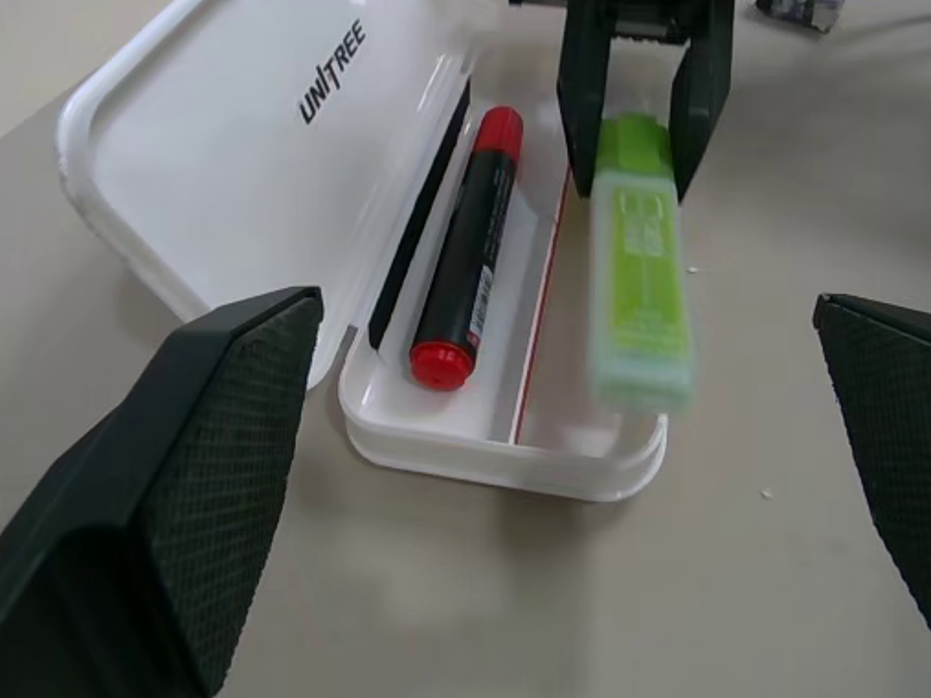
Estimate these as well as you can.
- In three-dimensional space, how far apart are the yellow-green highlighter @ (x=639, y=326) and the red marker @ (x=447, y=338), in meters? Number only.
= 0.061
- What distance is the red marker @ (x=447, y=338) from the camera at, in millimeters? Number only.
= 203
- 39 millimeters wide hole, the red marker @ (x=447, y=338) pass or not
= Yes
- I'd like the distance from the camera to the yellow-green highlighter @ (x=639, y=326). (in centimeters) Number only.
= 16.7
